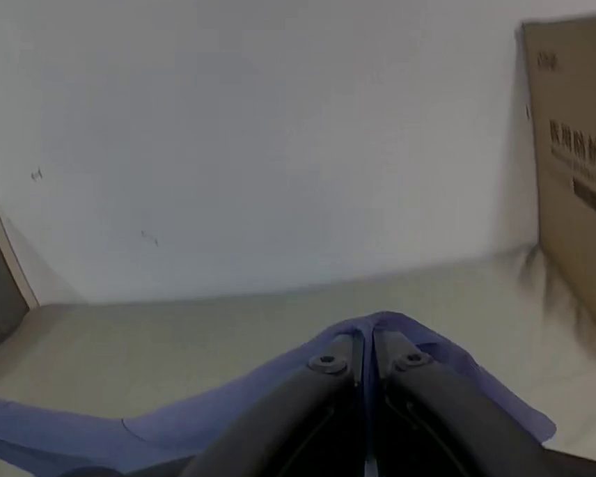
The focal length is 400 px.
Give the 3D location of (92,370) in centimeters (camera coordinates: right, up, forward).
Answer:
(-46.2, -30.3, 80.7)

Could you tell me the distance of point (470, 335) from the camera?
0.637 meters

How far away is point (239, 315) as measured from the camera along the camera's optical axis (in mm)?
897

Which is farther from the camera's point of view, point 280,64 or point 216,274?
point 216,274

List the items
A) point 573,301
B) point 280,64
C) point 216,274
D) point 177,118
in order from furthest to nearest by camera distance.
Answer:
1. point 216,274
2. point 177,118
3. point 280,64
4. point 573,301

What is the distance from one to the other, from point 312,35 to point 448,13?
280 mm

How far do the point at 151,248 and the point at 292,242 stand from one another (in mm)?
382

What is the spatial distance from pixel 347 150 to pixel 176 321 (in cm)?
56.3

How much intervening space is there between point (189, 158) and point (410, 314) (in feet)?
1.921

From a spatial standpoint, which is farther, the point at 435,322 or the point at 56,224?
the point at 56,224

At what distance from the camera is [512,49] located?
0.664m

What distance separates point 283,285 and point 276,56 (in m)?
0.531

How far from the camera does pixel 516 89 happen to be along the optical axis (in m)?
0.701

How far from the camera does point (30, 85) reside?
898 mm

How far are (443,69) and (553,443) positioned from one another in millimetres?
689

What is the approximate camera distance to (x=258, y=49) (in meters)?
0.758

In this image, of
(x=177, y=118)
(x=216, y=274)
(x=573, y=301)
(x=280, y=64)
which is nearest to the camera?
(x=573, y=301)

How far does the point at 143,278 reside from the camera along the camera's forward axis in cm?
106.8

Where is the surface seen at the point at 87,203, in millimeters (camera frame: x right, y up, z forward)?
(-577, 71, 1007)

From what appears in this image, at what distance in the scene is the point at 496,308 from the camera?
2.223ft

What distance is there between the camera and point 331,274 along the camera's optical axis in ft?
3.138

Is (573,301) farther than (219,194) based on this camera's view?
No

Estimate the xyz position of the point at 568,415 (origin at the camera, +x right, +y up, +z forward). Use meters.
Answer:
(0.341, -0.257, 0.423)
